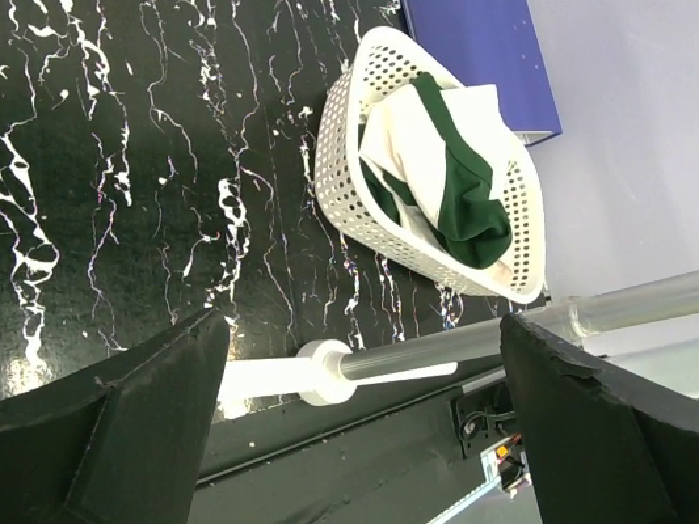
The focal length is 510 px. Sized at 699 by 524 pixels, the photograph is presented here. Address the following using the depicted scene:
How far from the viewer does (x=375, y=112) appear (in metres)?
0.547

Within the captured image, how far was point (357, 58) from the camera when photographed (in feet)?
1.589

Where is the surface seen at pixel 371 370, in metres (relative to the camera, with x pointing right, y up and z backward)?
(0.019, -0.089, -0.424)

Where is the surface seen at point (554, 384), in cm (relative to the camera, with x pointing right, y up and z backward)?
(4.4, -2.6, -10.8)

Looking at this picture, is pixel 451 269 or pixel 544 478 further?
pixel 451 269

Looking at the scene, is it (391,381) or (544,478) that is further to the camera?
(391,381)

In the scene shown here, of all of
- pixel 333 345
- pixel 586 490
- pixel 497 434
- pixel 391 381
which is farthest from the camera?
pixel 497 434

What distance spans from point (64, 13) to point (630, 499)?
1.520 feet

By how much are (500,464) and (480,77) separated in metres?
0.551

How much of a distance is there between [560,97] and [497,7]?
203 mm

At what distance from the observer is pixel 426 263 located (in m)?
0.538

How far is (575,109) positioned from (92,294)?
83.4cm

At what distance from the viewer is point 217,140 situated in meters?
0.459

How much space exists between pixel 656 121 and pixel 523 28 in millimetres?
267

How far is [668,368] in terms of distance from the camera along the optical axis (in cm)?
57.9

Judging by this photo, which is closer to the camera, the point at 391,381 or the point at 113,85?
the point at 113,85

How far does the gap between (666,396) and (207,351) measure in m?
0.100

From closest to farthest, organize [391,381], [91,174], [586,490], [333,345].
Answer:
[586,490], [91,174], [333,345], [391,381]

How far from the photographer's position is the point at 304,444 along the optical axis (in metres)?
0.459

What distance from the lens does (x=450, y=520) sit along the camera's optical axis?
56.1 cm

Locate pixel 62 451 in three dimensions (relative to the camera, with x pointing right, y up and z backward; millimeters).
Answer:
(-39, -26, -71)

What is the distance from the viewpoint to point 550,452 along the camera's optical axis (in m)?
0.110

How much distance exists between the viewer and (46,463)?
6.7 centimetres
